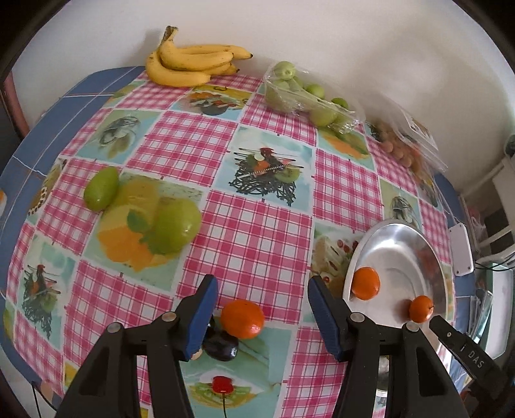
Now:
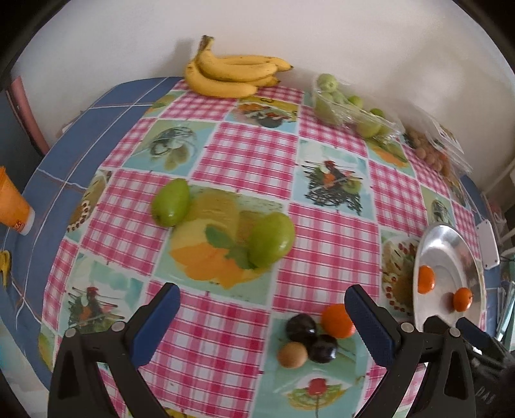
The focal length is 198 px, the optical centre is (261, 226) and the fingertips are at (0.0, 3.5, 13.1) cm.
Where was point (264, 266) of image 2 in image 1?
[171, 252]
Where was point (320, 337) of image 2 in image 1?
[219, 332]
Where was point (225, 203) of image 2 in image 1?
[148, 190]
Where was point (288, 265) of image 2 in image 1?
[197, 254]
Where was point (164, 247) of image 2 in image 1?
[94, 230]
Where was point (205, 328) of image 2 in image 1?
[117, 307]
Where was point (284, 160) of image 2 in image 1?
[216, 147]
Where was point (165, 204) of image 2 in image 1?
[93, 190]
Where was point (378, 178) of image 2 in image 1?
[325, 168]
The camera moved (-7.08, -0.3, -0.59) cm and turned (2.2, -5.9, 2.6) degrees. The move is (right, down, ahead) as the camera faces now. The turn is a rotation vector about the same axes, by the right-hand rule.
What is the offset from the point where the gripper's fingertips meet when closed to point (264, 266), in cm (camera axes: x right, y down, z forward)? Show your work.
Same point in image 1: (171, 252)
Lens distortion: too large to triangulate
Depth by eye ~ 18.4 cm
Right of the camera = (x - centre x) * depth / focal length = (264 - 261) * 18.4 / 198 = 0.3 cm
Down from the camera = (y - centre y) * depth / focal length = (266 - 226) * 18.4 / 198 = 3.7 cm
Offset = (right, down, depth) - fingertips = (0.3, 3.7, 18.4) - (0.0, 3.5, 13.1) = (0.3, 0.2, 5.3) cm
Between the fingers? no
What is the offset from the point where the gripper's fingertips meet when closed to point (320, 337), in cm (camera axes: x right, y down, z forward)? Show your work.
Same point in image 1: (219, 332)
Lens distortion: too large to triangulate
Depth by eye ~ 15.2 cm
Right of the camera ~ 5.3 cm
Down from the camera ~ 9.9 cm
Offset = (right, down, depth) - fingertips = (5.3, 9.9, 15.2) - (0.0, 3.5, 13.1) = (5.3, 6.4, 2.1) cm
Between the fingers? no
